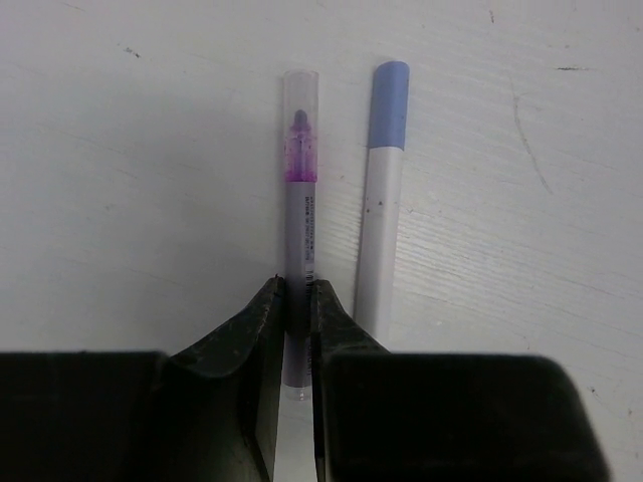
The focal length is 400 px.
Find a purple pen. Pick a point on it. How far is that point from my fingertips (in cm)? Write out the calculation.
Where the fingertips would meet: pixel (299, 289), depth: about 14.9 cm
Purple pen: pixel (299, 82), depth: about 14.3 cm
Forward = object depth - fingertip depth = 14.3 - 14.9 = -0.6 cm
Right of the fingertips: about 0.0 cm
Down from the fingertips: about -7.6 cm
Straight-line distance = sqrt(forward^2 + right^2 + down^2) = sqrt((-0.6)^2 + 0.0^2 + (-7.6)^2) = 7.6 cm
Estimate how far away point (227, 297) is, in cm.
15.1
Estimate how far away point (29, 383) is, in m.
0.03
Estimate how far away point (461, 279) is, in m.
0.15
